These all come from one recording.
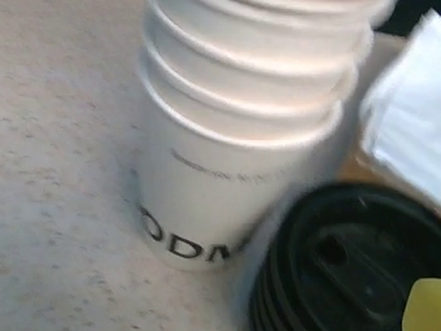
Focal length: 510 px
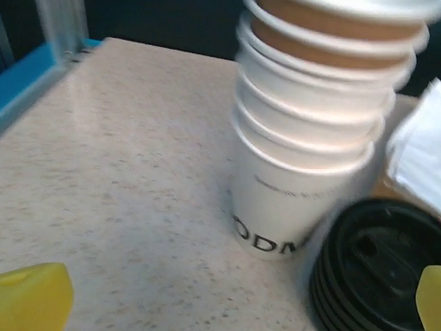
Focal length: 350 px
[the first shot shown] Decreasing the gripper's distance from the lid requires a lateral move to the right.
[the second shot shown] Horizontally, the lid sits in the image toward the right.
